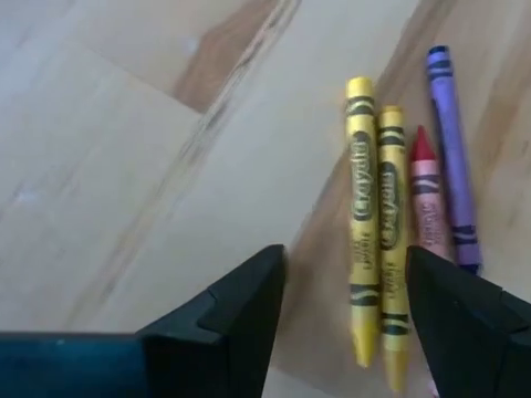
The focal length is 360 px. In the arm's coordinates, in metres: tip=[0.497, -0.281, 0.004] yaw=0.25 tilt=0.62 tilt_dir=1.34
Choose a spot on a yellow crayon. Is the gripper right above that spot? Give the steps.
Yellow crayon: pixel (364, 286)
Going straight down, the gripper lands at: (347, 264)
Offset right in the image ≈ 0.004 m
Offset up in the image ≈ -0.007 m
Image right, in the arm's axes = (cos(yaw), sin(yaw)) = (cos(0.25), sin(0.25)) = (0.969, 0.247)
Image up, in the arm's axes = (-sin(yaw), cos(yaw)) = (-0.247, 0.969)
Move = offset right * image right + offset up * image up = 0.004 * (0.969, 0.247) + (-0.007) * (-0.247, 0.969) = (0.006, -0.006) m
Target = tip + move = (0.497, -0.281) + (0.006, -0.006) = (0.503, -0.287) m
Distance to move = sqrt(0.006^2 + (-0.006)^2) = 0.008 m
Lined up (within 0.02 m)? 0.008 < 0.02, so yes
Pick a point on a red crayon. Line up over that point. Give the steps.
Red crayon: pixel (428, 202)
Going straight down, the gripper lands at: (347, 264)
Offset right in the image ≈ 0.028 m
Offset up in the image ≈ 0.020 m
Image right, in the arm's axes = (cos(yaw), sin(yaw)) = (cos(0.25), sin(0.25)) = (0.969, 0.247)
Image up, in the arm's axes = (-sin(yaw), cos(yaw)) = (-0.247, 0.969)
Move = offset right * image right + offset up * image up = 0.028 * (0.969, 0.247) + 0.020 * (-0.247, 0.969) = (0.022, 0.026) m
Target = tip + move = (0.497, -0.281) + (0.022, 0.026) = (0.519, -0.255) m
Distance to move = sqrt(0.022^2 + 0.026^2) = 0.034 m
Already lined up (within 0.02 m)? 0.034 >= 0.02, so no
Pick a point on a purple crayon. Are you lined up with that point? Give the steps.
Purple crayon: pixel (440, 76)
Going straight down, the gripper lands at: (347, 264)
Offset right in the image ≈ 0.037 m
Offset up in the image ≈ 0.067 m
Image right, in the arm's axes = (cos(yaw), sin(yaw)) = (cos(0.25), sin(0.25)) = (0.969, 0.247)
Image up, in the arm's axes = (-sin(yaw), cos(yaw)) = (-0.247, 0.969)
Move = offset right * image right + offset up * image up = 0.037 * (0.969, 0.247) + 0.067 * (-0.247, 0.969) = (0.019, 0.074) m
Target = tip + move = (0.497, -0.281) + (0.019, 0.074) = (0.516, -0.207) m
Distance to move = sqrt(0.019^2 + 0.074^2) = 0.076 m
Lined up (within 0.02 m)? 0.076 >= 0.02, so no
